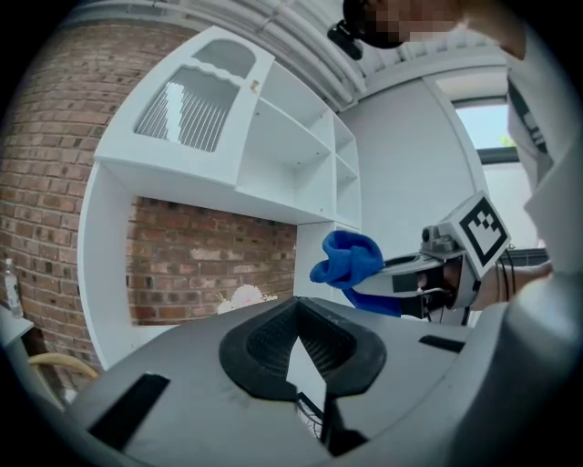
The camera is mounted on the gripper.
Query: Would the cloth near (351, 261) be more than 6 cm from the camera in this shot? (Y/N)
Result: Y.
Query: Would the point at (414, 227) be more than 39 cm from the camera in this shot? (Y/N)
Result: Y.
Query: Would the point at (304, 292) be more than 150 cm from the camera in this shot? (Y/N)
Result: N.
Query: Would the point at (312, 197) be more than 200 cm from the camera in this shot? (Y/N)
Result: N.
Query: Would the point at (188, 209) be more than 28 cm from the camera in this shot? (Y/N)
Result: Y.
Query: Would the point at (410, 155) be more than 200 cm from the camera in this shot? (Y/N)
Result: N.
